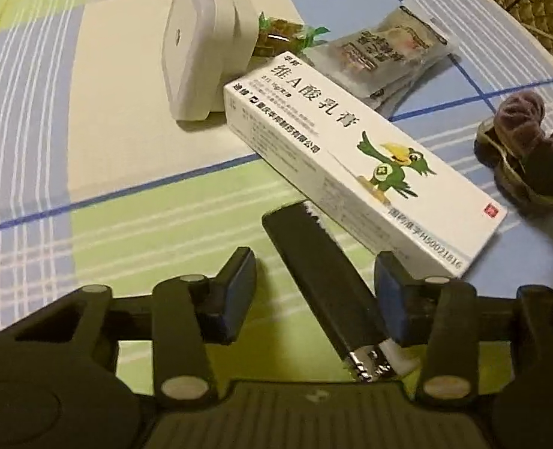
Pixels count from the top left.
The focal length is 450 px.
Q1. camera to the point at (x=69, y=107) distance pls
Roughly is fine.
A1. 9 in

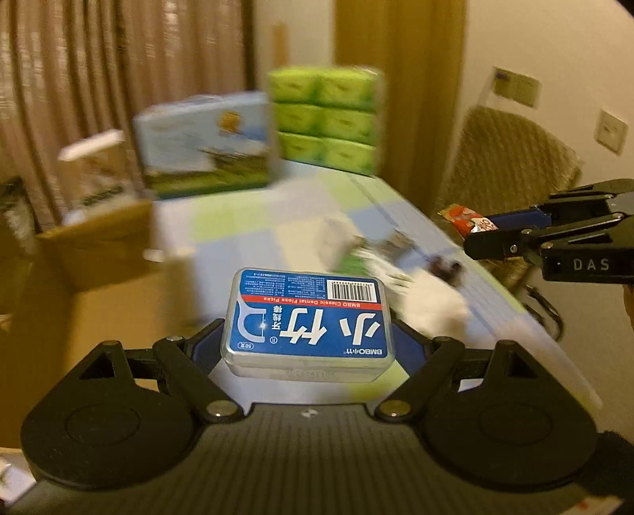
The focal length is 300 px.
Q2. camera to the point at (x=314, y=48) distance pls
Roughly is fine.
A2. 27 in

